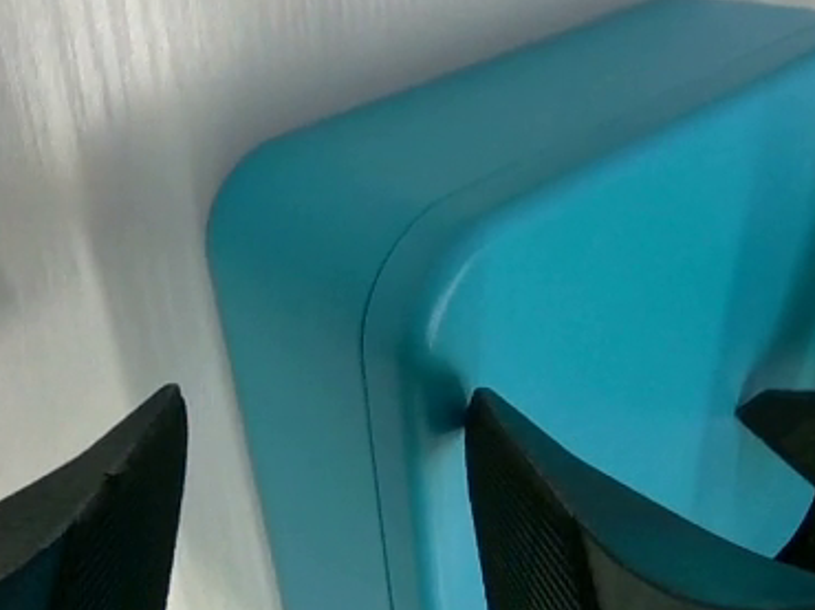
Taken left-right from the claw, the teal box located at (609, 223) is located 53 millimetres to the right.
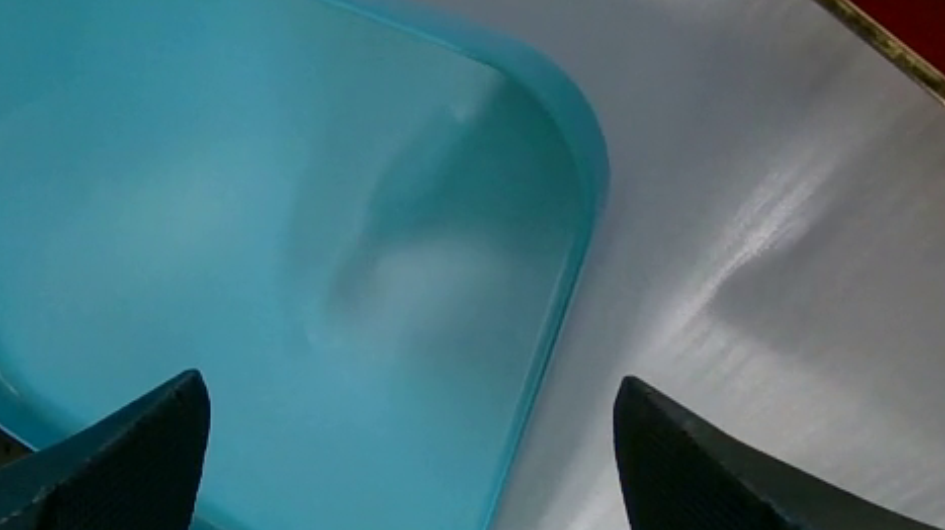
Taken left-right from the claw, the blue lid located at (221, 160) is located 42 millimetres to the left.
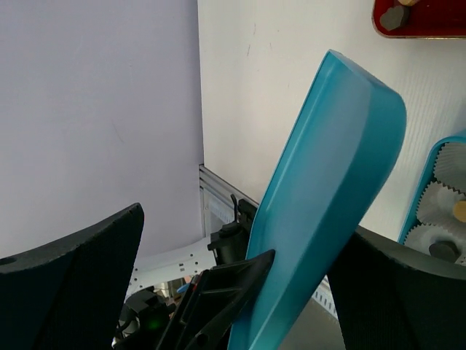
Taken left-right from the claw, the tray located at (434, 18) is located 212 millimetres to the right.
